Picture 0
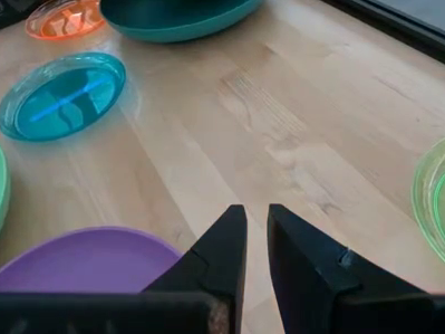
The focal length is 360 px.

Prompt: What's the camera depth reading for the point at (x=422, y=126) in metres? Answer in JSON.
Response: {"estimate_m": 0.306}

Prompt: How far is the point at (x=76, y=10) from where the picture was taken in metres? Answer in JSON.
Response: {"estimate_m": 0.564}

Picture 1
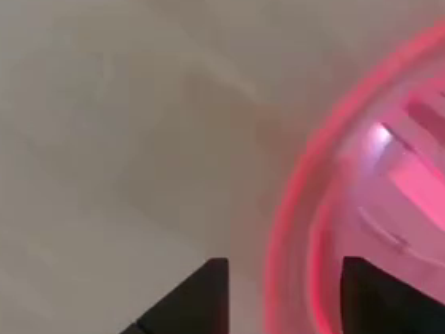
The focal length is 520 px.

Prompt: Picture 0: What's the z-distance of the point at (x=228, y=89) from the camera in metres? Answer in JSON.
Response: {"estimate_m": 0.381}

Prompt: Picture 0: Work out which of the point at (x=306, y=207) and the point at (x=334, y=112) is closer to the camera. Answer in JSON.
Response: {"estimate": "point at (x=306, y=207)"}

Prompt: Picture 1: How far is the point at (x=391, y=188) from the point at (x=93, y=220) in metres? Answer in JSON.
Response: {"estimate_m": 0.083}

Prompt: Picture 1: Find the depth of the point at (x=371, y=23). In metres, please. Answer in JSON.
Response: {"estimate_m": 0.133}

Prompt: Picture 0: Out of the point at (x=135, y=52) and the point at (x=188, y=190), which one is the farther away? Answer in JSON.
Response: {"estimate": "point at (x=135, y=52)"}

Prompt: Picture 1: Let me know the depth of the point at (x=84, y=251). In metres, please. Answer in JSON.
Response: {"estimate_m": 0.139}

